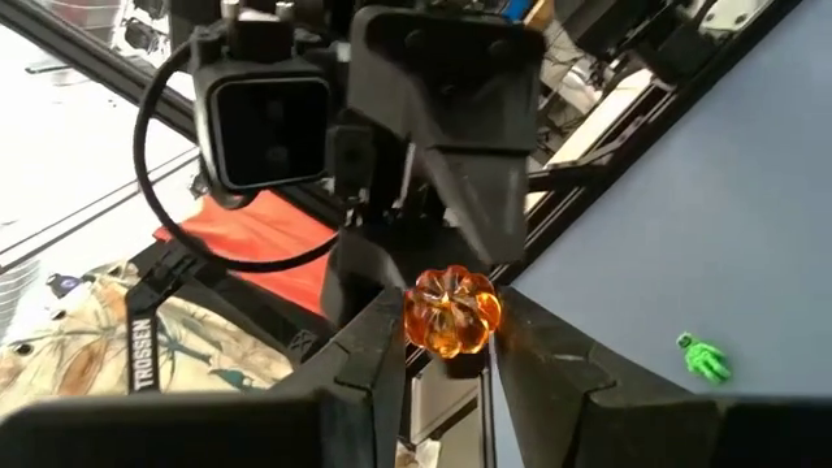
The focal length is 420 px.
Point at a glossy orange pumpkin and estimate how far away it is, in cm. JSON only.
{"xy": [453, 310], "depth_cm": 9.8}
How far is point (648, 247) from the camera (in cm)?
36.1
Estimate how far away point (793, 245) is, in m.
0.254
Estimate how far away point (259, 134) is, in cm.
16.0
